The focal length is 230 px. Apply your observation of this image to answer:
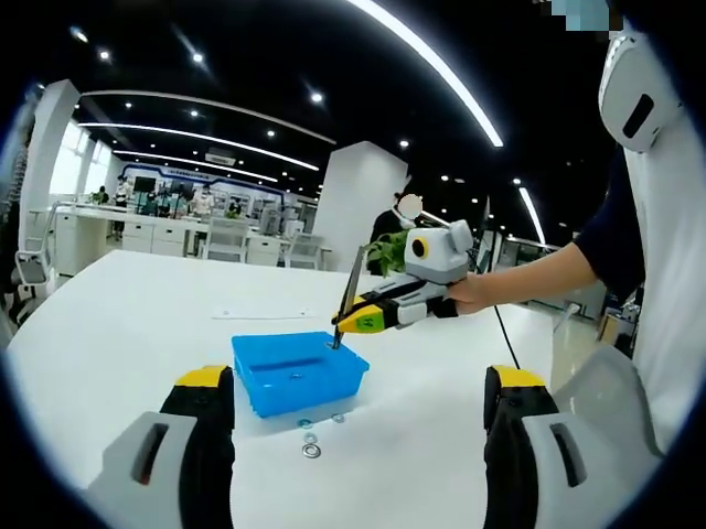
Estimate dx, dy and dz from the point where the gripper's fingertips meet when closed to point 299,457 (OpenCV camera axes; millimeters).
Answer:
(-62, 135, 52)

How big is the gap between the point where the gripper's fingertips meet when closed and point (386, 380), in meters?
0.284

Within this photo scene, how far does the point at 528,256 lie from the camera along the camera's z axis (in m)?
4.448

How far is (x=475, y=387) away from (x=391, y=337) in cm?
25.1

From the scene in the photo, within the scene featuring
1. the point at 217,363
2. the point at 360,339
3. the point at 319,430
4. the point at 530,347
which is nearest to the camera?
the point at 319,430

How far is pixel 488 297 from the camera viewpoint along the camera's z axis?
11.30 inches

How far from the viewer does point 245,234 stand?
2.344 metres

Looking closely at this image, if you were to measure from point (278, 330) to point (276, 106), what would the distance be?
3.717 m

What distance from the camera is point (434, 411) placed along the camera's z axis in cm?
28.5

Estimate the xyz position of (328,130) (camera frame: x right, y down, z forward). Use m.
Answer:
(-0.507, -2.321, 3.510)

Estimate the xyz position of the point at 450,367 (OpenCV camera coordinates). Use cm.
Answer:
(20.0, 22.0, 43.8)

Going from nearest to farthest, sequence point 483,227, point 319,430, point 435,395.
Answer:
1. point 319,430
2. point 435,395
3. point 483,227

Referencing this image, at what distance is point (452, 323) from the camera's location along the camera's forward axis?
0.794 m

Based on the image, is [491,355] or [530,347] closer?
[491,355]

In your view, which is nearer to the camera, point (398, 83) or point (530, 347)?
point (530, 347)

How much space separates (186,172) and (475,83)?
19.741 ft

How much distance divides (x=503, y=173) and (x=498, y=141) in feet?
4.789

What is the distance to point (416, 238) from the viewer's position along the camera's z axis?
0.285m

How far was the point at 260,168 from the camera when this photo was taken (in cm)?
518.6

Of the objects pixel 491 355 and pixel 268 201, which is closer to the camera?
pixel 491 355

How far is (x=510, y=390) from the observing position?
0.070 m

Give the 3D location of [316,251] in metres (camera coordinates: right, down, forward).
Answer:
(-0.568, -0.184, 3.145)

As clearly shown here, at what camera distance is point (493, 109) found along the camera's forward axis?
1.925m

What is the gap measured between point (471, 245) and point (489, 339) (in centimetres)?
56.5

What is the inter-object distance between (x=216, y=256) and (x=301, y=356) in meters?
2.292

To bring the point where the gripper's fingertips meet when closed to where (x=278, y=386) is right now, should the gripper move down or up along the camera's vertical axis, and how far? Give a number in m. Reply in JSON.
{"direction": "down", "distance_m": 0.071}

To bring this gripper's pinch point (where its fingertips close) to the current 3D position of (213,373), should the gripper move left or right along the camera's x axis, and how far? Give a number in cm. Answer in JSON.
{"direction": "left", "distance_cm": 6.8}
